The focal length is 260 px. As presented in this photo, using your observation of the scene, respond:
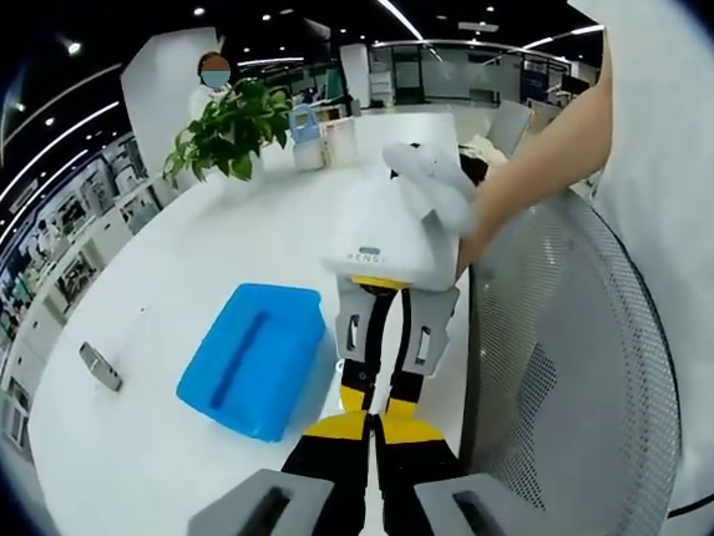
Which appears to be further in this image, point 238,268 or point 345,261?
point 238,268

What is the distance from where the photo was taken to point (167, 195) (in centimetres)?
246.0

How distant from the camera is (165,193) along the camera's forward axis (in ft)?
8.088

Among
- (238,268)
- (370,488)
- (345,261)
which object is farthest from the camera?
(238,268)

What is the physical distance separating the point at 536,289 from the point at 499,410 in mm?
135

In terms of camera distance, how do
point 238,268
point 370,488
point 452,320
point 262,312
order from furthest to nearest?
point 238,268 > point 262,312 > point 452,320 > point 370,488

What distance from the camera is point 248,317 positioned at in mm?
317

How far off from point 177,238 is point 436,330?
2.376ft

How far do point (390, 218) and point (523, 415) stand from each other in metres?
0.219

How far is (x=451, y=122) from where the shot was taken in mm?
1088

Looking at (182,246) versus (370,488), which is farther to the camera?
(182,246)

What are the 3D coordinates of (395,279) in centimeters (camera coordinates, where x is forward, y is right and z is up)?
(11.7, 1.7, -0.5)

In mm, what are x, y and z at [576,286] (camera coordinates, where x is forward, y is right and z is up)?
(185, 207, -14)

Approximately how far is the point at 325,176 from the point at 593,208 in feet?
2.089

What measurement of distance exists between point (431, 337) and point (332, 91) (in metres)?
1.987

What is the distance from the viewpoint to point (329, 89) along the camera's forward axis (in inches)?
63.31

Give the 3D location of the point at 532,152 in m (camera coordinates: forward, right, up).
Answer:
(0.175, 0.150, 0.104)

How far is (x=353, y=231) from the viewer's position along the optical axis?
11.8 centimetres

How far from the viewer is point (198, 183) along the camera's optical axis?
1.020m

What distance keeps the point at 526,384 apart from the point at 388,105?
5799 millimetres

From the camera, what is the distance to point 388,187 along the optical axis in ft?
0.385

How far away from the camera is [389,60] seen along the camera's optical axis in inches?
160.70

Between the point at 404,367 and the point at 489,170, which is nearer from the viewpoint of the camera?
the point at 404,367
